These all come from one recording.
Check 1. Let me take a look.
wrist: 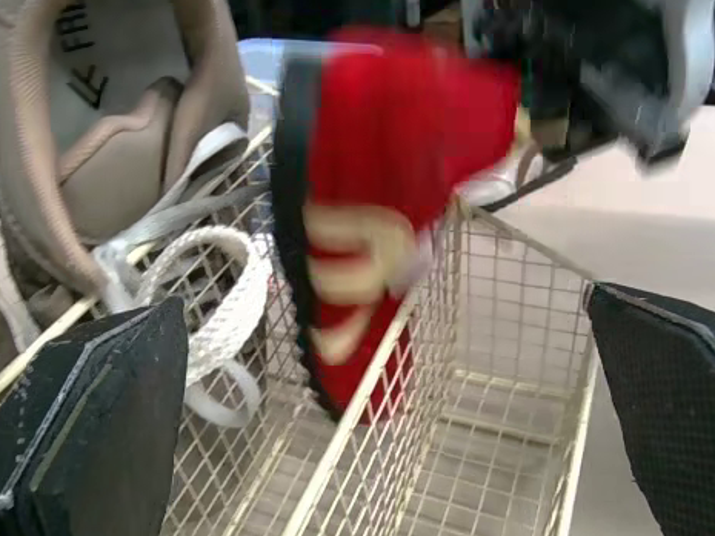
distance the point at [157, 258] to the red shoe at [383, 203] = 6.7 cm
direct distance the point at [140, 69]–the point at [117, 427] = 17.1 cm
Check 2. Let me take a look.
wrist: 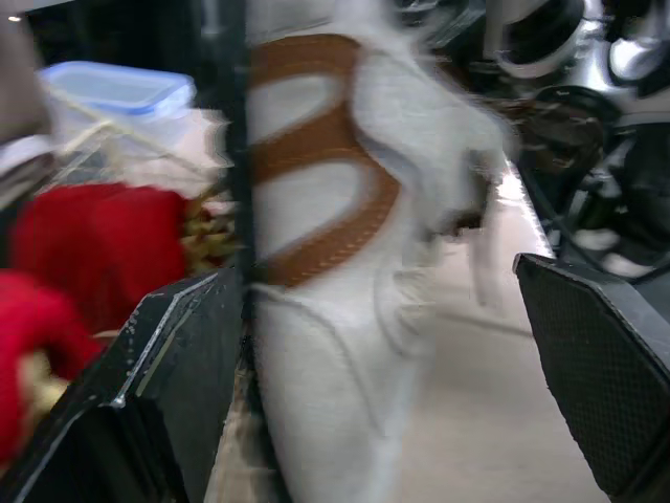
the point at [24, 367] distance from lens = 7.8 cm
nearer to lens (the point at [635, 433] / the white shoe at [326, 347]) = the point at [635, 433]
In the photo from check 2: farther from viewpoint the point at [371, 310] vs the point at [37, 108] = the point at [37, 108]
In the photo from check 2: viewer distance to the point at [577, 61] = 27.7 cm
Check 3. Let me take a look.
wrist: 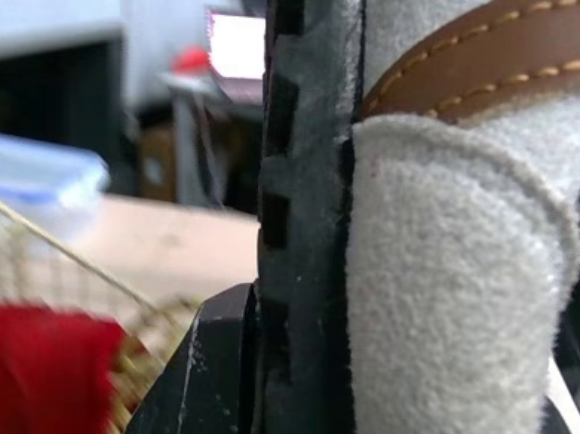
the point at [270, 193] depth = 6.1 cm
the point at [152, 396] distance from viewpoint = 6.5 cm
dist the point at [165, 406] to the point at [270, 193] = 2.6 cm
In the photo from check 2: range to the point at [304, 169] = 9.9 cm
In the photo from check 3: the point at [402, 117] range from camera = 5.5 cm
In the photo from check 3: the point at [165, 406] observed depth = 6.3 cm
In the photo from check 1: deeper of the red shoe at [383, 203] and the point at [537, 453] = the point at [537, 453]
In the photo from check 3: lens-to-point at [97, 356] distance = 15.6 cm
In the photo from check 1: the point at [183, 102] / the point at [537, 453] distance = 24.6 cm
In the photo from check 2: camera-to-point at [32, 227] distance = 13.7 cm
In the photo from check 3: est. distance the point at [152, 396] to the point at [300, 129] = 3.4 cm
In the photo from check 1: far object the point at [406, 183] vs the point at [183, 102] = the point at [183, 102]
